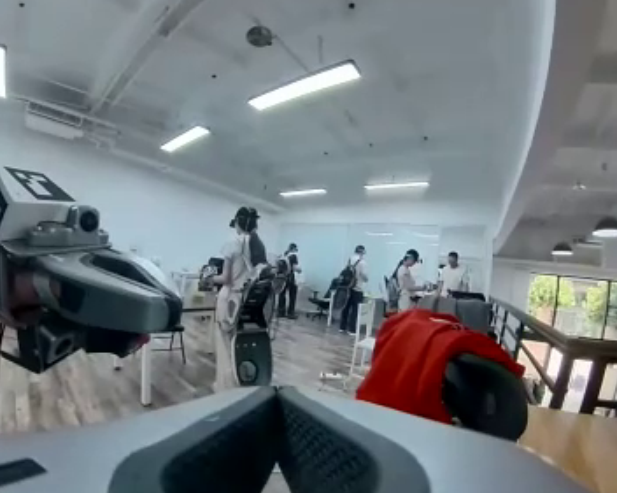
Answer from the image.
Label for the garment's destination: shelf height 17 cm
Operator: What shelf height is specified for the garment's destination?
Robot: 17 cm
Operator: Need depth of the garment located at (x=419, y=358) from the camera. Report lengths in m.
Robot: 0.4 m
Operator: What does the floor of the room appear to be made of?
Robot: The floor appears to be made of wood or wood-effect planks.
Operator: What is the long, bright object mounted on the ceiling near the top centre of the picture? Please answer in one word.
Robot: Light
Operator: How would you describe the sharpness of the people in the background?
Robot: Slightly blurry
